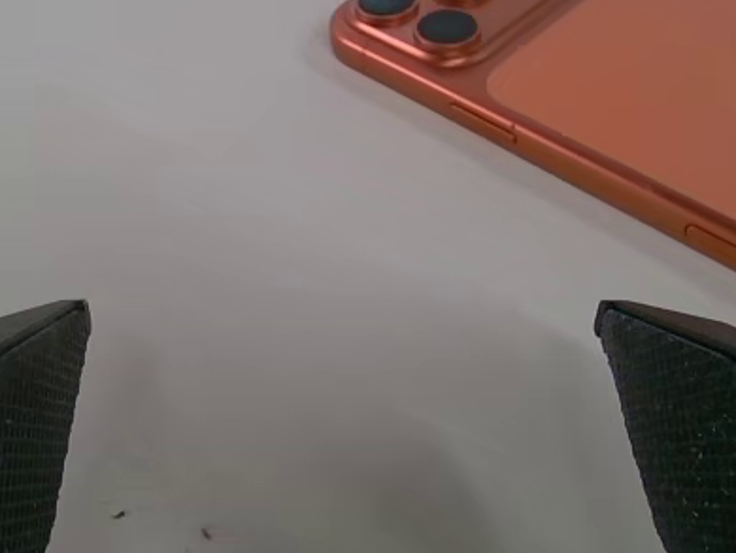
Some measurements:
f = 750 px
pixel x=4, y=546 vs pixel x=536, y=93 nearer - Pixel x=4, y=546.
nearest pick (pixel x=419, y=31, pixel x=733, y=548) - Pixel x=733, y=548.
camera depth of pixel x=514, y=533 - 11 centimeters.
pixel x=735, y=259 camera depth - 15 centimeters.
